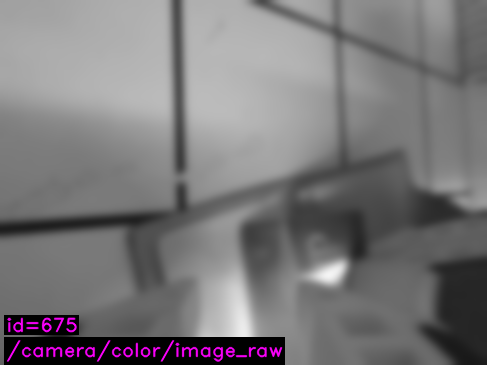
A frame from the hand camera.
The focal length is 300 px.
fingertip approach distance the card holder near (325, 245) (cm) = 3.7
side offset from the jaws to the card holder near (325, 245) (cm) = right 3.4
